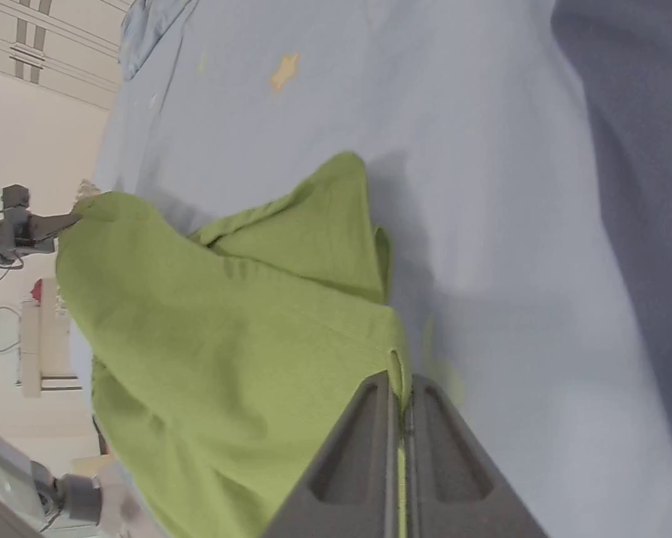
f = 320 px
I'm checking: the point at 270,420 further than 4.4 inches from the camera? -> Yes
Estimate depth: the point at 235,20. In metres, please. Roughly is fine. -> Looks like 0.31 metres.
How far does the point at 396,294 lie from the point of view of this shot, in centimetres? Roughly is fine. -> 13 centimetres or so.
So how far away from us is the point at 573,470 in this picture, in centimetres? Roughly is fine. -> Around 8 centimetres.
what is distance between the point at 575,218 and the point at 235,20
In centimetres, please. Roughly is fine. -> That's roughly 40 centimetres.
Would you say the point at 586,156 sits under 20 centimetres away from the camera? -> Yes
